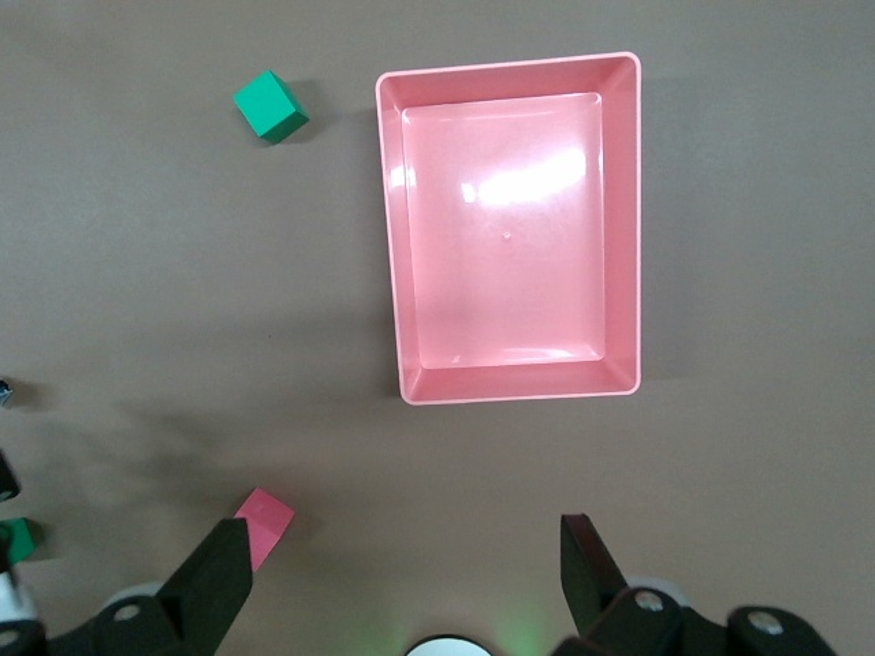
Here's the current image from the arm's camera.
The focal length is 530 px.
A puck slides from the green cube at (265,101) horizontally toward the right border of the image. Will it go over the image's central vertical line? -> yes
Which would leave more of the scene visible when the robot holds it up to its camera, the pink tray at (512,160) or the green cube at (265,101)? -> the green cube
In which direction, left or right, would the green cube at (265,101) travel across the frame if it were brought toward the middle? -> right
